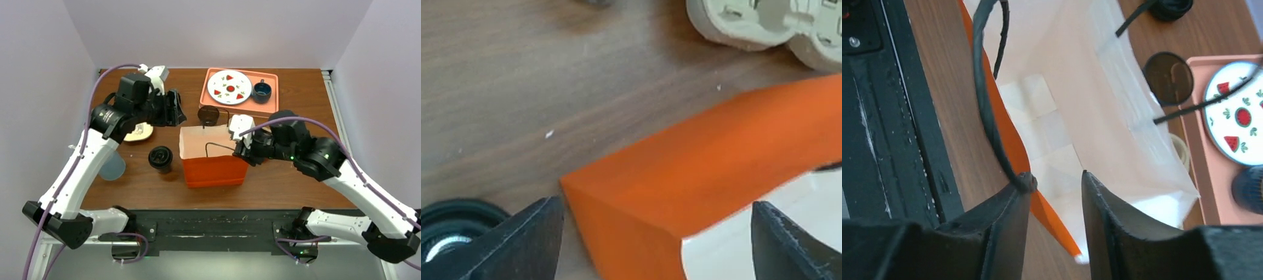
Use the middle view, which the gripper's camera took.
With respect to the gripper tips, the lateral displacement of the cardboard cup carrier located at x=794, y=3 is 11.4 cm to the right.
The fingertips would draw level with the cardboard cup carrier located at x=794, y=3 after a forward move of 29.3 cm.
